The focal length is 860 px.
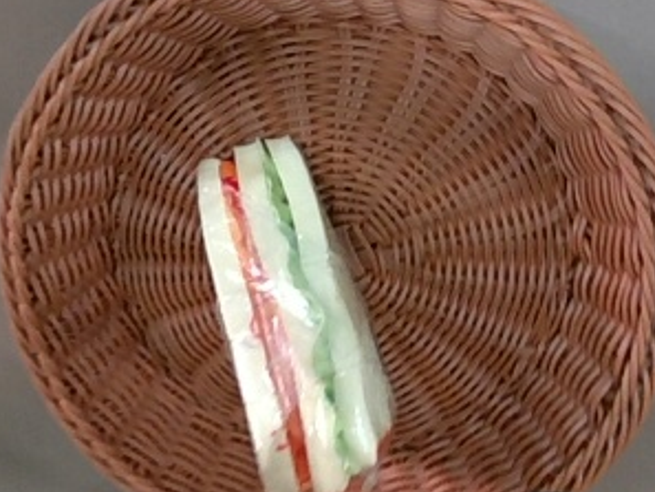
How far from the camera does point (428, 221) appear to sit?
0.394 meters

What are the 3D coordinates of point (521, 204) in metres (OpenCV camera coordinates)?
(0.088, -0.019, 0.387)

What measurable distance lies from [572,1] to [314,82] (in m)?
0.119

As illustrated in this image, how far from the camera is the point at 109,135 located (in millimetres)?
393

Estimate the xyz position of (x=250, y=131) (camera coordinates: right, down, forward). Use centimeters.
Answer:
(-3.5, -5.2, 38.7)

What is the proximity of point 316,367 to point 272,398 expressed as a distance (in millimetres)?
20

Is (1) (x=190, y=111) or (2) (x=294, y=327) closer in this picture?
(2) (x=294, y=327)

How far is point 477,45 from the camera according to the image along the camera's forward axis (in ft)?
1.172

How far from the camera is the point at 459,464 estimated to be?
1.386 feet

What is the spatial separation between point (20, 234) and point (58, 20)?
10.4 centimetres

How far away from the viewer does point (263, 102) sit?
15.12 inches

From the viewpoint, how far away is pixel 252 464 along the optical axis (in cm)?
44.4

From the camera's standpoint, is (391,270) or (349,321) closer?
(349,321)

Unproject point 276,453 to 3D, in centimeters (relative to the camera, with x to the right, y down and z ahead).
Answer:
(-1.9, 7.7, 32.3)

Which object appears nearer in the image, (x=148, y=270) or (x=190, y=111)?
(x=190, y=111)

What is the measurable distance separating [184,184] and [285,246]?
0.076m

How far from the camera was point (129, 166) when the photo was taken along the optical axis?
408 mm

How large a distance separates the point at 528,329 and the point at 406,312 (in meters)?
0.058

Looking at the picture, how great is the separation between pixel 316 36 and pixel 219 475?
22.1cm

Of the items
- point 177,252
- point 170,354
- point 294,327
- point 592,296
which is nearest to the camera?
point 294,327

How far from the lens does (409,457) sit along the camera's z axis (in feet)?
1.437

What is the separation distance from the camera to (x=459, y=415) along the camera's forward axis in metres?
0.428

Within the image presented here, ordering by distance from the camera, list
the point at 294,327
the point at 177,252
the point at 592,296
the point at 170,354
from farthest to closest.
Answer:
1. the point at 170,354
2. the point at 177,252
3. the point at 592,296
4. the point at 294,327
